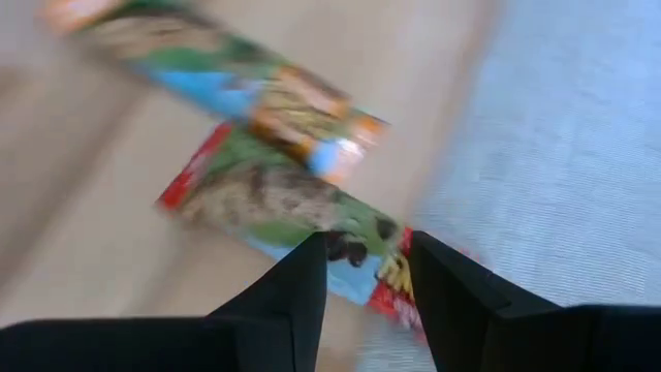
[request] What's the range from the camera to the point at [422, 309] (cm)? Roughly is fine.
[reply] I'd say 9 centimetres.
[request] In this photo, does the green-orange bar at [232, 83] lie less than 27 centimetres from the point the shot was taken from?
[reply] Yep.
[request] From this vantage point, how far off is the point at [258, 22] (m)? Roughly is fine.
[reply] The depth is 0.16 metres.
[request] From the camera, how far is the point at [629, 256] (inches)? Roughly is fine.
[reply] Maybe 6 inches.
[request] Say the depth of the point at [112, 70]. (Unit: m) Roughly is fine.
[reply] Depth: 0.14 metres.
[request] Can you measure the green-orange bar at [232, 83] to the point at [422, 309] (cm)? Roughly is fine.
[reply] About 11 centimetres apart.
